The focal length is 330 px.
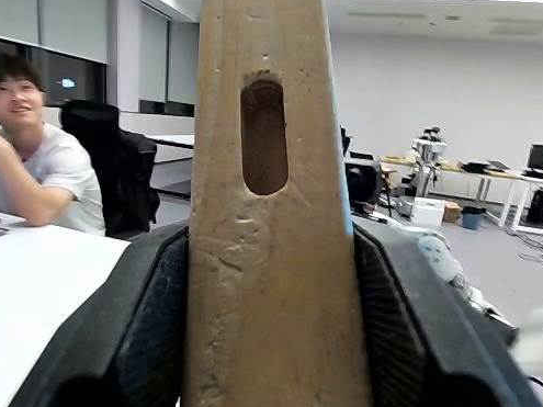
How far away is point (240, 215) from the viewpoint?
7.4 centimetres

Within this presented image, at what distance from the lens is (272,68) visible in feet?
0.279

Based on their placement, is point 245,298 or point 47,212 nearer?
point 245,298

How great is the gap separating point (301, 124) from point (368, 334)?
1.93 inches

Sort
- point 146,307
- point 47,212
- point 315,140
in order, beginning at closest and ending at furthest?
point 146,307
point 315,140
point 47,212

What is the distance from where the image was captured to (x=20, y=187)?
0.867 meters

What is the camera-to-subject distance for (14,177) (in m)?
0.855

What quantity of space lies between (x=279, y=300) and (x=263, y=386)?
1.7cm

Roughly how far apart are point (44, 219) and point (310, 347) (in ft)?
3.488

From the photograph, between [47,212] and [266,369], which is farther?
[47,212]

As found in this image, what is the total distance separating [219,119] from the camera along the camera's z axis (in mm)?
81

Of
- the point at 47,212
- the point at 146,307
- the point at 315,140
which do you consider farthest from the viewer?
the point at 47,212

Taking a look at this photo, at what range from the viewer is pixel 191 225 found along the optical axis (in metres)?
0.074

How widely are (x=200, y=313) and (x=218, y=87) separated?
0.055 meters

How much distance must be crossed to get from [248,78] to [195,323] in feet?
0.198

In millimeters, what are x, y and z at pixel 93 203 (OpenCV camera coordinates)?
(-620, 0, 1142)

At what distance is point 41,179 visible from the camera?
3.357 ft

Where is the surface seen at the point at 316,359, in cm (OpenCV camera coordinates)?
(0.9, 3.1, 6.7)

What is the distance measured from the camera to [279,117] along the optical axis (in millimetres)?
91

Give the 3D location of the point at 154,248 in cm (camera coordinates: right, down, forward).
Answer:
(-2.5, 1.0, 7.0)

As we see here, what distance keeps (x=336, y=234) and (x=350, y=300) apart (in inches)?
0.55

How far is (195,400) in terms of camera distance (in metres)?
0.065
